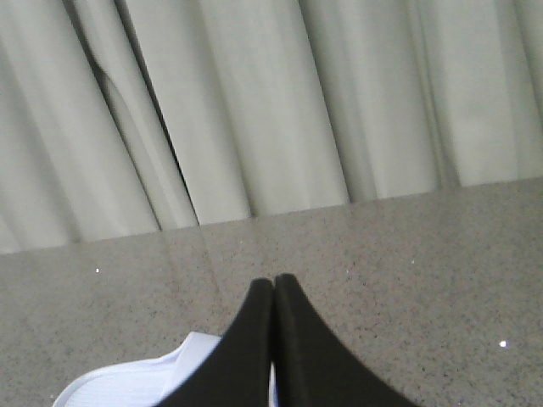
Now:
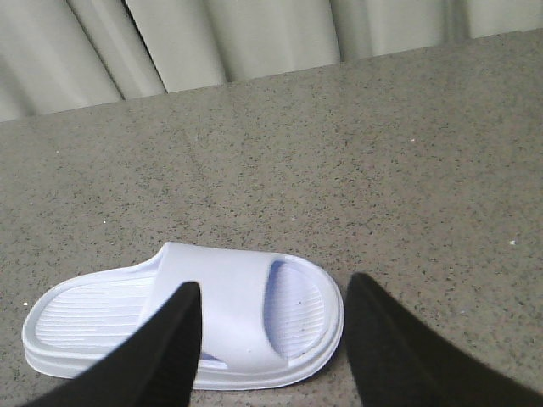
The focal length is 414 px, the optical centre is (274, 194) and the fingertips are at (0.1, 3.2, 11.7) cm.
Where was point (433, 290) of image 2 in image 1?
[432, 384]
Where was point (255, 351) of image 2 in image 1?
out of view
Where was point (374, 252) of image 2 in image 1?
[378, 352]
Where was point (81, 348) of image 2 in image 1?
out of view
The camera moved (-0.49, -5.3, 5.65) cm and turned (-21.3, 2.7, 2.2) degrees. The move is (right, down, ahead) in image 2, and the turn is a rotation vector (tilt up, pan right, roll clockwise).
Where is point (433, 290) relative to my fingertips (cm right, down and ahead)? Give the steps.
Same point in image 1: (432, 384)
Lens distortion: small
Corrected for the turn = (432, 384) rotated by (21.3, -2.7, -2.2) degrees = (401, 212)
Shift in y = 212 − 290 = -78 px
Pixels from centre = 212 − 194 = 18 px
Depth = (focal length × move down − pixels from centre × move ahead) ÷ shift = (414 × (-5.3) − 18 × 5.65) ÷ (-78) = (-2194.2 − 101.7) ÷ (-78) = -2295.9 ÷ (-78) = 29.4 cm
Right of the camera = (x − centre x) × depth ÷ focal length = (433 − 274) × 29.4 ÷ 414 = 11.3 cm
Down from the camera = (y − centre y) × depth ÷ focal length = (290 − 194) × 29.4 ÷ 414 = 6.8 cm
Offset = (right, down, depth) − fingertips = (11.3, 6.8, 29.4) − (0.1, 3.2, 11.7) = (11.2, 3.6, 17.7) cm
Between the fingers? no
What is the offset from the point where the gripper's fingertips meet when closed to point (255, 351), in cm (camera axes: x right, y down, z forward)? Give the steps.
Same point in image 1: out of view, so can't triangulate
Depth by eye ≈ 24.8 cm
Right of the camera = (x − centre x) × depth ÷ focal length = (255 − 274) × 24.8 ÷ 414 = -1.1 cm
Down from the camera = (y − centre y) × depth ÷ focal length = (351 − 194) × 24.8 ÷ 414 = 9.4 cm
Offset = (right, down, depth) − fingertips = (-1.1, 9.4, 24.8) − (0.1, 3.2, 11.7) = (-1.2, 6.2, 13.1) cm
Between the fingers? no
